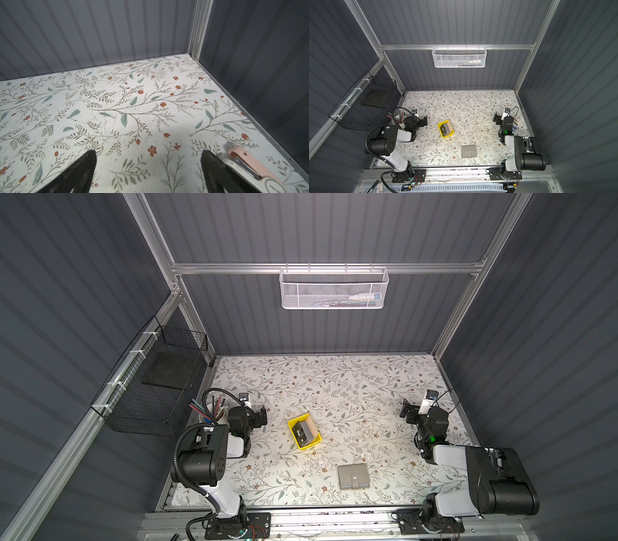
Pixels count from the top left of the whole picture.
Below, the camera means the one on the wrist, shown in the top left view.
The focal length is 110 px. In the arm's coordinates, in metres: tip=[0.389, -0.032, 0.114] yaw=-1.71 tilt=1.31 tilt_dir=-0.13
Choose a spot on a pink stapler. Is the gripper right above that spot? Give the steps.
Pink stapler: pixel (247, 165)
Where the gripper would land: (151, 184)
Error right in the picture ≈ 0.137 m
Error up in the picture ≈ 0.013 m
Picture right, in the arm's axes = (cos(yaw), sin(yaw)) = (cos(-1.71), sin(-1.71)) = (-0.139, -0.990)
Picture up, in the arm's axes = (-sin(yaw), cos(yaw)) = (0.990, -0.139)
Move = error right * picture right + error up * picture up = 0.137 * (-0.139, -0.990) + 0.013 * (0.990, -0.139) = (-0.006, -0.137) m
New position = tip + move = (0.389, -0.032) + (-0.006, -0.137) = (0.383, -0.169) m
Distance to move = sqrt((-0.006)^2 + (-0.137)^2) = 0.137 m
Lined up (within 0.02 m)? 0.137 >= 0.02, so no
